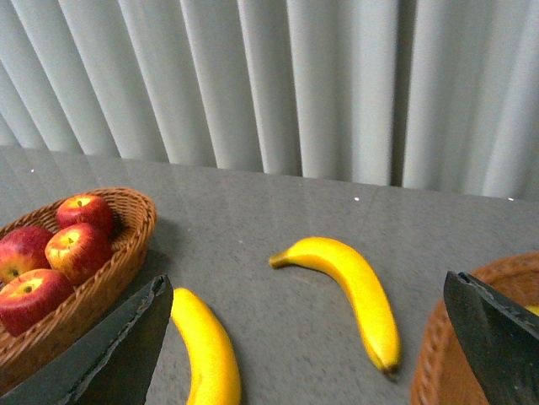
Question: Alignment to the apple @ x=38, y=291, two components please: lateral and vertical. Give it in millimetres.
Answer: Left 246 millimeters, down 176 millimeters

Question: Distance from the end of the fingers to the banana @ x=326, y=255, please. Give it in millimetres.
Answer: 287 millimeters

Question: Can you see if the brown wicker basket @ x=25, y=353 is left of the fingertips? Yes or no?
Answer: Yes

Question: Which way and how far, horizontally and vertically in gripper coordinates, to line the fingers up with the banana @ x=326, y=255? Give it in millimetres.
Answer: Right 55 millimeters, down 168 millimeters

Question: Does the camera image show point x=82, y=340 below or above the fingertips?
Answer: Below

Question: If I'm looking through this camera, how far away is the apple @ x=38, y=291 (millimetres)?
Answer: 341 millimeters

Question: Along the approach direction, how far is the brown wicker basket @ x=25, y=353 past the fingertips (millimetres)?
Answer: 107 millimeters

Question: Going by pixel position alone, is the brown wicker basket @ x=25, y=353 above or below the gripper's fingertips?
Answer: Below

